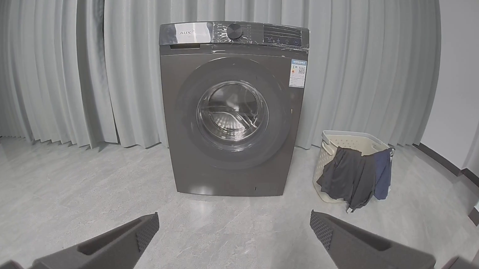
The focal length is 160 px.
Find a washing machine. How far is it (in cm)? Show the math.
Position in the image: (234, 110)
Opposite edges: (164, 106), (301, 110)
Apparent size = √((301 - 164)² + (110 - 106)²) = 137 px
Actual size ≈ 58.0 cm
Depth = focal length · actual size / apparent size = 160 · 58.0 / 137 = 67.7 cm
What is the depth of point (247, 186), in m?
0.815
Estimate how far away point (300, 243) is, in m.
0.592
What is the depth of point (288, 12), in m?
0.953
